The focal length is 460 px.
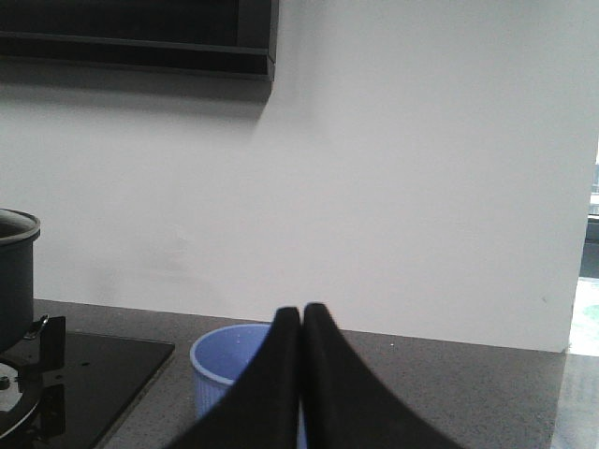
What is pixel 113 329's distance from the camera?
0.555 m

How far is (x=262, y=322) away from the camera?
2.024ft

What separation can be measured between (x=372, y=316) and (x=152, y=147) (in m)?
0.363

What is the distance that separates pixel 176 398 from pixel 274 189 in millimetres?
275

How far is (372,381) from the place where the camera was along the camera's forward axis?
3.06 inches

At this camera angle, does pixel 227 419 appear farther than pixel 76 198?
No

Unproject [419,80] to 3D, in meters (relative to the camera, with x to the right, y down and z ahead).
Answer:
(0.141, -0.162, 0.558)

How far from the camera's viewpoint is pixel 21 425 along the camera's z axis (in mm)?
355

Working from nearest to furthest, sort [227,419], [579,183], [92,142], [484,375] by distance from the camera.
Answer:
1. [227,419]
2. [484,375]
3. [579,183]
4. [92,142]

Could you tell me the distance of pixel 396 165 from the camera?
578 mm

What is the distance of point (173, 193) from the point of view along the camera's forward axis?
23.58 inches

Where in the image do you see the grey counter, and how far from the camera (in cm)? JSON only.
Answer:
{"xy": [448, 394], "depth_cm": 46.3}

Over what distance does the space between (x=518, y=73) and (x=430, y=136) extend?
122 millimetres

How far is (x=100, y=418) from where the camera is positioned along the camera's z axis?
0.373 meters

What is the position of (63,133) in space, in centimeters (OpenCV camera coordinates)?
(-30.9, -10.5, 59.5)

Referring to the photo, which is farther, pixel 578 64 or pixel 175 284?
pixel 175 284

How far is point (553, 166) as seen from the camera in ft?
1.805

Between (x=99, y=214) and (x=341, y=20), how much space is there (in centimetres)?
39.6
